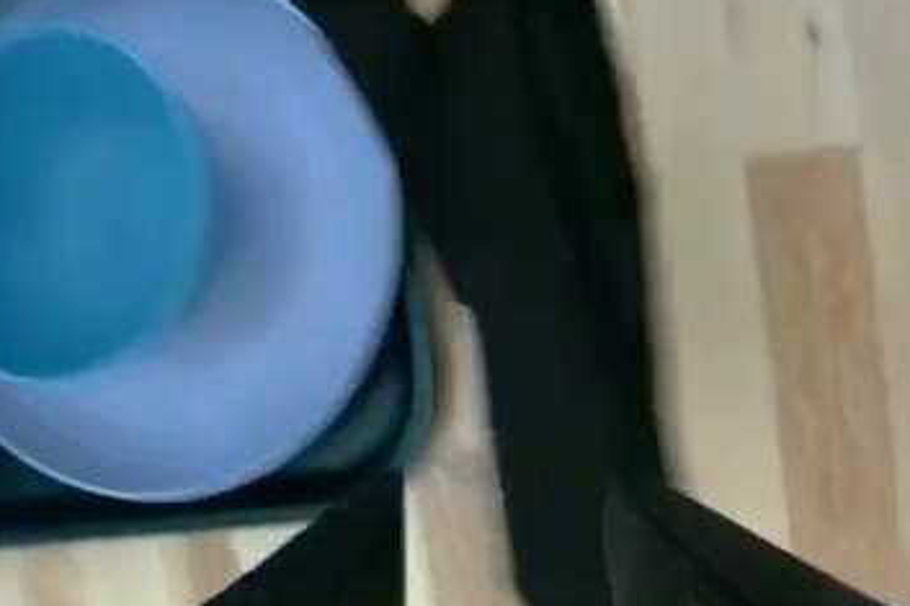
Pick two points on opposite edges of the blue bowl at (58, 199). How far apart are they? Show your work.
Real size ≈ 14.0 cm
Edge pixels: (18, 40), (74, 370)
Apparent size = sqrt((74 - 18)^2 + (370 - 40)^2) = 335 px
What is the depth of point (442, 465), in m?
0.397
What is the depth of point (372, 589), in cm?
7.6
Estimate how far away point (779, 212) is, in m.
0.359
